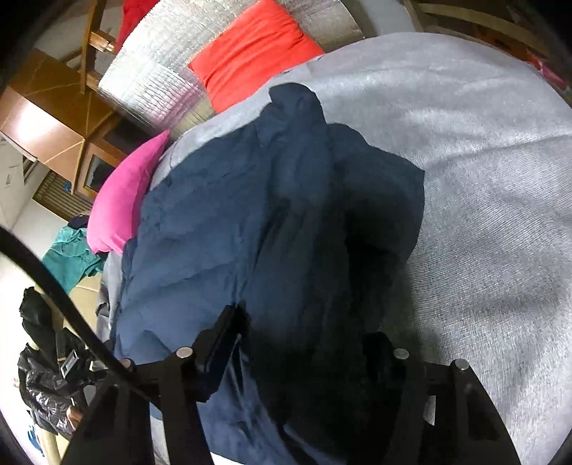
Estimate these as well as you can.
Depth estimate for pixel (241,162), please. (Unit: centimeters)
It's about 16.3 cm away.
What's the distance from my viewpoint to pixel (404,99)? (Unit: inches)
6.4 in or so.
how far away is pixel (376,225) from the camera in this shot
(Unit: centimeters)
About 11.1 cm from the camera.
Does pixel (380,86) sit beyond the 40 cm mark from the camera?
nope
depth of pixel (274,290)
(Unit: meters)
Close to 0.096 m.
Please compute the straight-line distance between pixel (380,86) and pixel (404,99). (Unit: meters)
roughly 0.050 m
